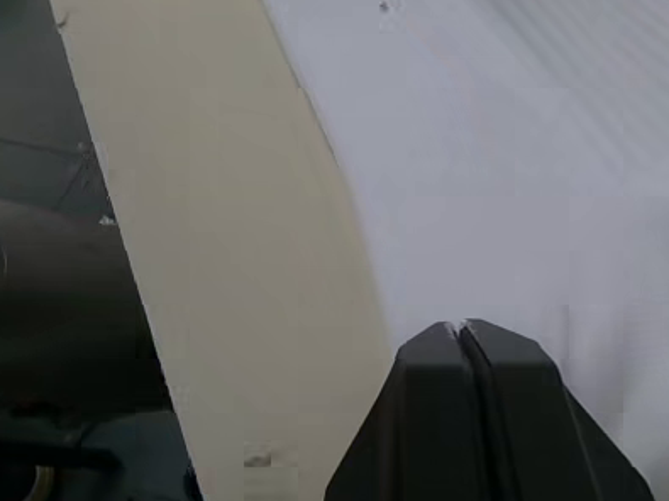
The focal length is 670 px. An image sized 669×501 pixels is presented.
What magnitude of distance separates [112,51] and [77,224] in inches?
7.43

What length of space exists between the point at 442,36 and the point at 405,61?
12mm

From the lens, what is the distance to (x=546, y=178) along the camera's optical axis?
0.121 metres

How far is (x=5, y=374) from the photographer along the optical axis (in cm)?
26.9

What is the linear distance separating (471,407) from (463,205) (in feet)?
0.195

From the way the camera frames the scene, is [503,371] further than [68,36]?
No

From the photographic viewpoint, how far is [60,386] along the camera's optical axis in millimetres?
293

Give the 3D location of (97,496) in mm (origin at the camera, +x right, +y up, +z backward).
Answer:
(-294, -308, -846)

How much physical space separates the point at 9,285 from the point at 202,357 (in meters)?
0.187

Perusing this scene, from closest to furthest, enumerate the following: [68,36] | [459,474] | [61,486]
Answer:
[459,474] → [68,36] → [61,486]

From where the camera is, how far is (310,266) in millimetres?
118

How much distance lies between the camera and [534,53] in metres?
0.142

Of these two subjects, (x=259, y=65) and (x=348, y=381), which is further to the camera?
(x=259, y=65)

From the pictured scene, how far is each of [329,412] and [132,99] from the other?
8.4 cm

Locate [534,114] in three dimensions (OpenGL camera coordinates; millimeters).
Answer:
(41, 28, -132)

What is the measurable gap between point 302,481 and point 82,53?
111mm

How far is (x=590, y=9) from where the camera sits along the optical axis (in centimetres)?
14.6

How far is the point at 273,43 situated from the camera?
0.151m

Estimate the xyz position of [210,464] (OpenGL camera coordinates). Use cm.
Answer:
(-1.9, -3.4, -10.5)

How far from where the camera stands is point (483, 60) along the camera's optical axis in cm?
14.2

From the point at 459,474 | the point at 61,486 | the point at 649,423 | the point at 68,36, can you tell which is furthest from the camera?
the point at 61,486

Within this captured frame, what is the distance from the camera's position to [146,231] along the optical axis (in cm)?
12.9

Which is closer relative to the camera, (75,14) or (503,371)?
(503,371)
